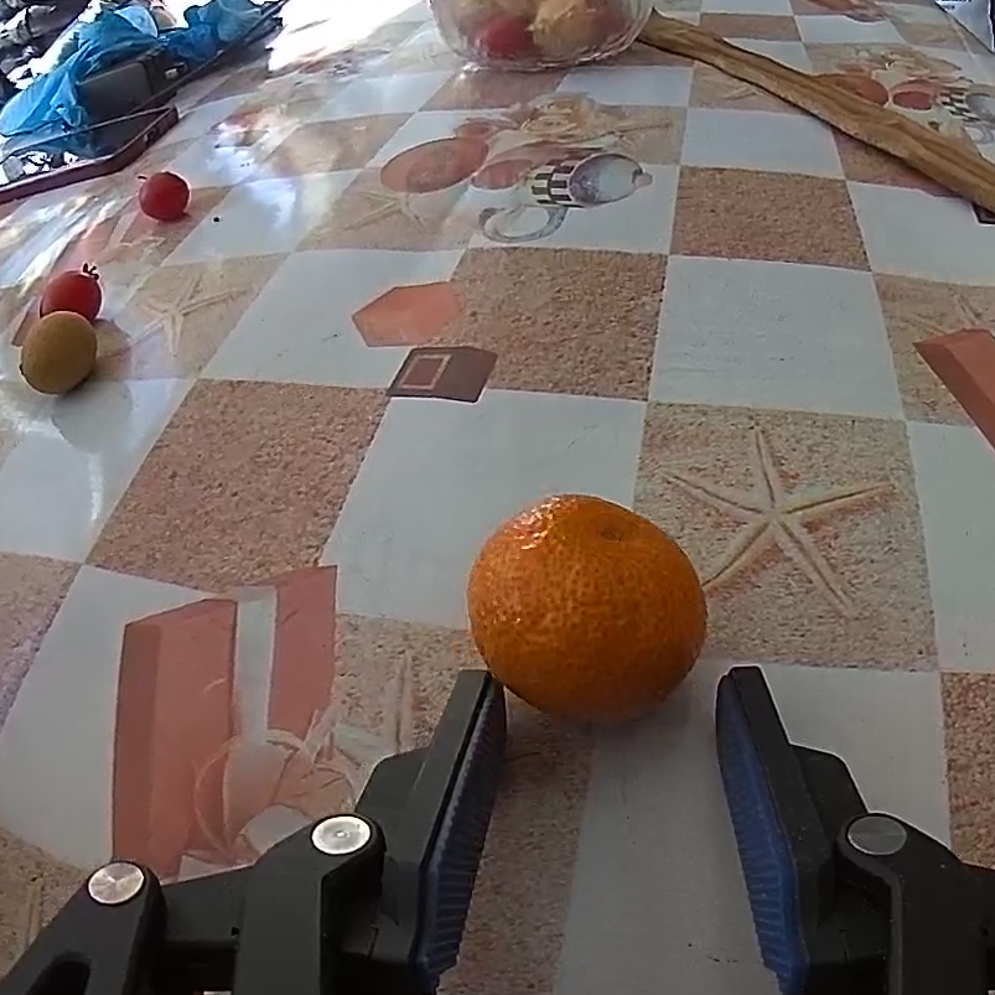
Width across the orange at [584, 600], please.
3.5 centimeters

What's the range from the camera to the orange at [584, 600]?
10.5 centimeters

